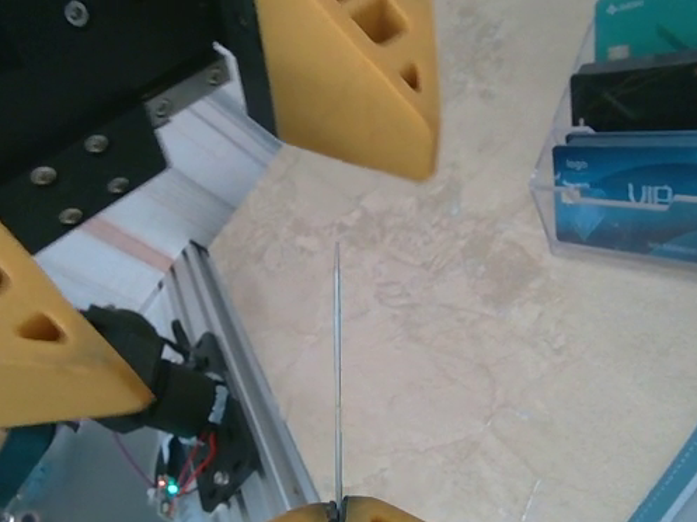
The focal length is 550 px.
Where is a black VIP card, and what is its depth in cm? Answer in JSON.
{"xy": [676, 91], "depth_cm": 25.1}
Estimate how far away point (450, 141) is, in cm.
44.6
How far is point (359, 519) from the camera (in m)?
0.082
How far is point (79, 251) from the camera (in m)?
0.723
